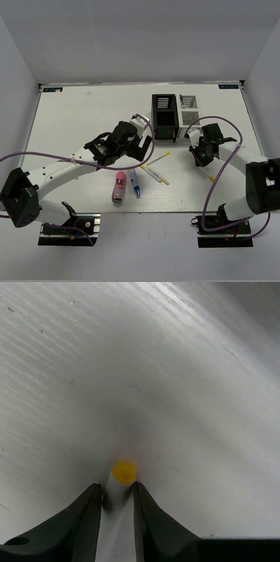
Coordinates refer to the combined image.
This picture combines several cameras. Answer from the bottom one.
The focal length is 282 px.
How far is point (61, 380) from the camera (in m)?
0.12
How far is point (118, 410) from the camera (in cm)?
12.9
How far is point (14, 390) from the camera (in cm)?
12.5
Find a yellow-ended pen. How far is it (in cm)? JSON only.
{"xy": [125, 471], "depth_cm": 14.1}
